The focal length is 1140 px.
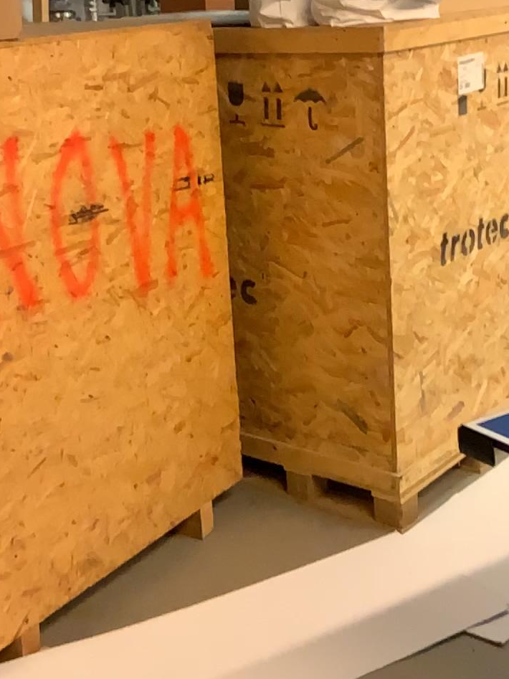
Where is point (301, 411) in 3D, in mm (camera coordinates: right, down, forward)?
(136, 206, 3339)

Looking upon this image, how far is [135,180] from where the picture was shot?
2795mm

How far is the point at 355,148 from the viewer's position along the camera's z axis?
9.68 feet

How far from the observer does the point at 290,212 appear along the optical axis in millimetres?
3155

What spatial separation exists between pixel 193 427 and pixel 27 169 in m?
0.98

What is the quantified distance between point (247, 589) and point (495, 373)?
1097 mm

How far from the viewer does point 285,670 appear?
8.61 ft

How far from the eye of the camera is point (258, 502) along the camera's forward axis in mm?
3439

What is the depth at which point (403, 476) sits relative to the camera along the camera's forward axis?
3238mm

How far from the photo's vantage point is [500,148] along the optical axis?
339cm

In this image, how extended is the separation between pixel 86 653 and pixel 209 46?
5.20 feet

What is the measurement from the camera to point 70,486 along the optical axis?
2.76m

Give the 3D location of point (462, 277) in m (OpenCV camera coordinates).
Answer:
(0.60, -0.18, 3.31)

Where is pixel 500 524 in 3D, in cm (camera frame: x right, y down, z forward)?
(67, 50, 318)

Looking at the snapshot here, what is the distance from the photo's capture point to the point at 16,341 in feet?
8.31
